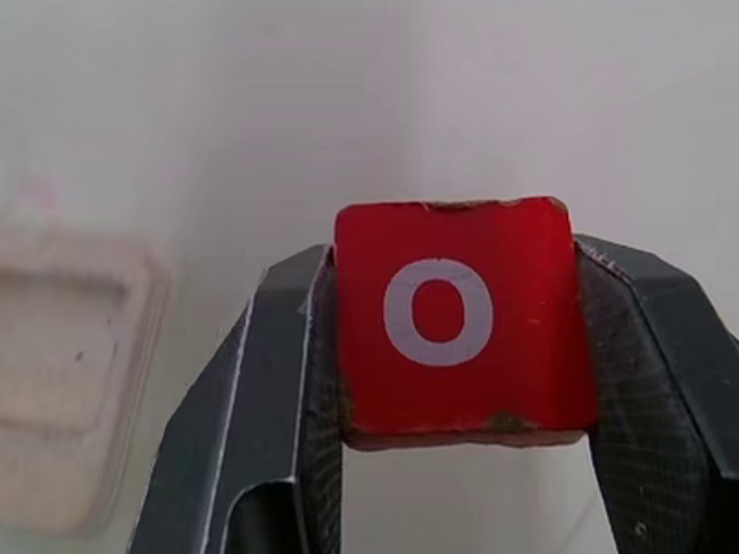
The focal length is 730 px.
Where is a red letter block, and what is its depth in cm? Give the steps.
Position in the image: (463, 334)
Endpoints: (460, 205), (469, 441)
Span in the image = sqrt((469 - 460)^2 + (441 - 205)^2) = 236 px
True span ≈ 3.1 cm
Depth = focal length * true span / span in the image = 730 * 3.1 / 236 = 9.6 cm
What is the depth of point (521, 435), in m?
0.089
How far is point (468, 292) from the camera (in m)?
0.095
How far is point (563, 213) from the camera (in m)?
0.098
